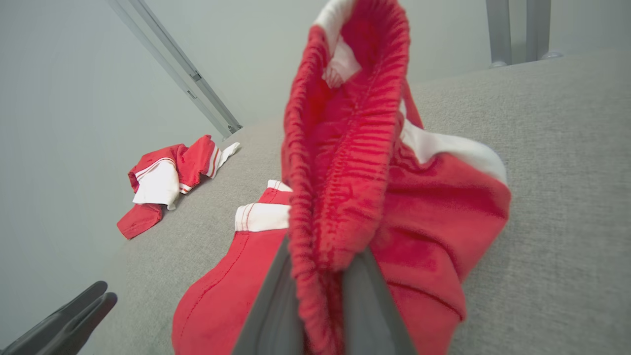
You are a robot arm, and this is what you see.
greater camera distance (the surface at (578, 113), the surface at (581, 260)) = surface at (578, 113)
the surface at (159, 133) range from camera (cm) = 84
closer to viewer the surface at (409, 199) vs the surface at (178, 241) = surface at (409, 199)
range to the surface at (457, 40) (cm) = 49
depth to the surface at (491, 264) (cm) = 13
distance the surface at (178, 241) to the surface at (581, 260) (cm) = 37
